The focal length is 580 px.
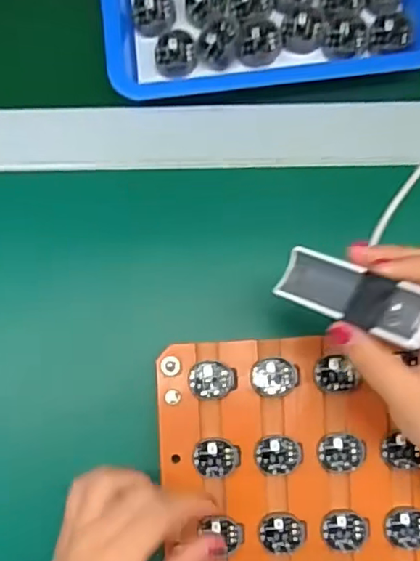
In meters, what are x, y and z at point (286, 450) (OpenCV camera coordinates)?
(0.049, 0.110, 0.360)

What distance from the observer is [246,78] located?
0.44 meters

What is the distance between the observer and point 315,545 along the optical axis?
347 millimetres

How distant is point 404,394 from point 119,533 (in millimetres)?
171

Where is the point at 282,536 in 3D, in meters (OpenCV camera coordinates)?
(0.047, 0.164, 0.347)

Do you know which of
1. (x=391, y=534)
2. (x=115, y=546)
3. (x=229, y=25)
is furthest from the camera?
(x=229, y=25)

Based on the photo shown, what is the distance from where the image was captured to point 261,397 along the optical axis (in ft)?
1.21

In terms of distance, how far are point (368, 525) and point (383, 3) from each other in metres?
0.34

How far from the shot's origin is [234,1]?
0.44m

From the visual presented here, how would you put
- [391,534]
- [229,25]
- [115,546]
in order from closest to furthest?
1. [115,546]
2. [391,534]
3. [229,25]

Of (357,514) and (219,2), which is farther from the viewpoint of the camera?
(219,2)

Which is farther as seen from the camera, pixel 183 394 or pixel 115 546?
pixel 183 394

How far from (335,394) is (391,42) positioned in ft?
0.77

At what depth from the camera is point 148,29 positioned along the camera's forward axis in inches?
17.20

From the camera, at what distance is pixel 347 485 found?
357mm

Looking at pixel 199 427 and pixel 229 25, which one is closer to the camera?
pixel 199 427

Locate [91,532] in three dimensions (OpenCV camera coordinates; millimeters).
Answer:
(-66, 140, 297)

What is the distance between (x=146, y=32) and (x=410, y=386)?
29.6 cm

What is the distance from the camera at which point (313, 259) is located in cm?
32.0

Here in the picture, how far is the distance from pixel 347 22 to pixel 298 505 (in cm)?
31.9

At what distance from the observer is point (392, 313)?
297 millimetres

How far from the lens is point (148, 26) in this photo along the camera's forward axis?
17.18 inches

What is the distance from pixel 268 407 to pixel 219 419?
3.3 centimetres
